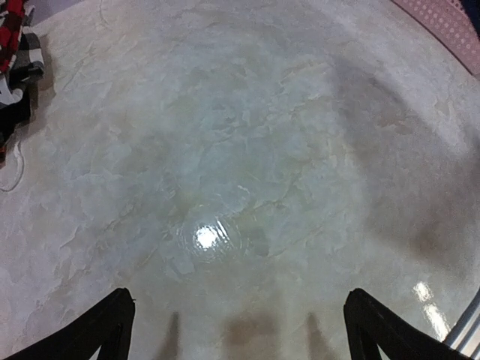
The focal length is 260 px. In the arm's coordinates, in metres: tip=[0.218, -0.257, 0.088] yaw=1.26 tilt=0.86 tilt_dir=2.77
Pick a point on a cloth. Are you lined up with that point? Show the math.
Cloth: pixel (27, 70)
Going straight down, the gripper lands at: (231, 298)
Offset right in the picture ≈ -0.233 m
Offset up in the picture ≈ 0.198 m
Picture right, in the arm's axes = (cos(yaw), sin(yaw)) = (cos(1.26), sin(1.26)) = (0.306, 0.952)
Picture up, in the arm's axes = (-sin(yaw), cos(yaw)) = (-0.952, 0.306)
Move = offset right × picture right + offset up × picture up = -0.233 × (0.306, 0.952) + 0.198 × (-0.952, 0.306) = (-0.260, -0.161) m
Goal = tip + move = (0.218, -0.257) + (-0.260, -0.161) = (-0.042, -0.418) m
Length of the move = √((-0.260)² + (-0.161)²) = 0.306 m
Lined up (within 0.02 m)? 0.306 ≥ 0.02, so no
